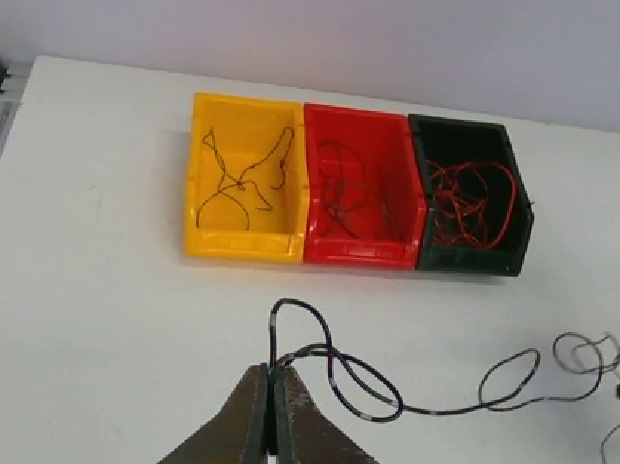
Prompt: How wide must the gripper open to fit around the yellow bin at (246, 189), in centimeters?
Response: roughly 11.8 cm

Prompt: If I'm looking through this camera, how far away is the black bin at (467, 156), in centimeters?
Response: roughly 68.9 cm

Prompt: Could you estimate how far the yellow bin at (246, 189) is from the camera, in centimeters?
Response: roughly 65.9 cm

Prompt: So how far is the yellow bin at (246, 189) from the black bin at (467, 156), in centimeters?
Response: roughly 26.6 cm

